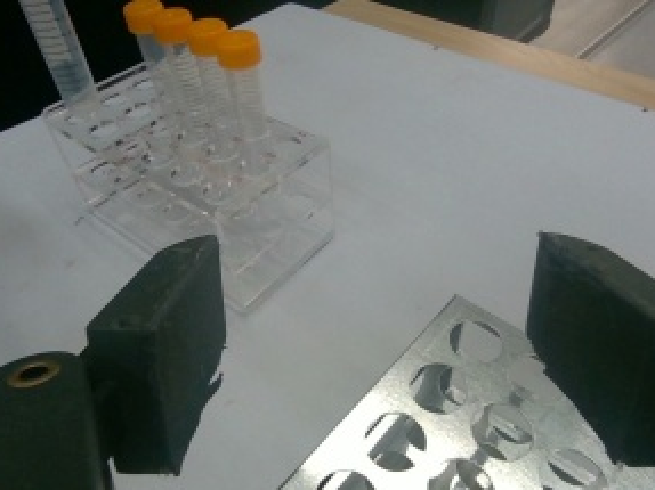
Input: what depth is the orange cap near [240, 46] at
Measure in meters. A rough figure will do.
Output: About 0.23m.
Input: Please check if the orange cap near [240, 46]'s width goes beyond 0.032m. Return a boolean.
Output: False
